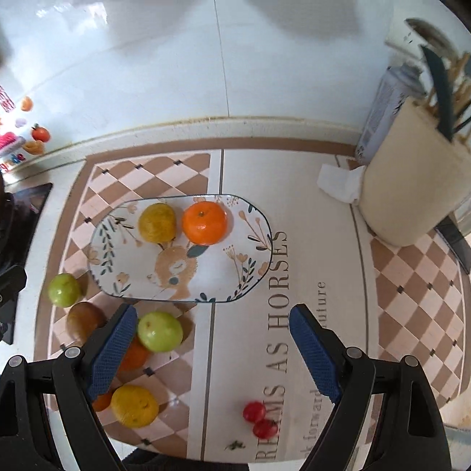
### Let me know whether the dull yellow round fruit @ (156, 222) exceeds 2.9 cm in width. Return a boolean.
True

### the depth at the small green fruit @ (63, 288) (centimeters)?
28.2 cm.

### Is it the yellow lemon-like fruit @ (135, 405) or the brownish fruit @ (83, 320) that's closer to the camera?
The yellow lemon-like fruit.

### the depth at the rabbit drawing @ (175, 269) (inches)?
12.2 in.

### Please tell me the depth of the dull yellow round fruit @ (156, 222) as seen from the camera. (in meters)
0.285 m.

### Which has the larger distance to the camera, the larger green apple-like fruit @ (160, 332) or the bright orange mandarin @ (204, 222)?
The bright orange mandarin.

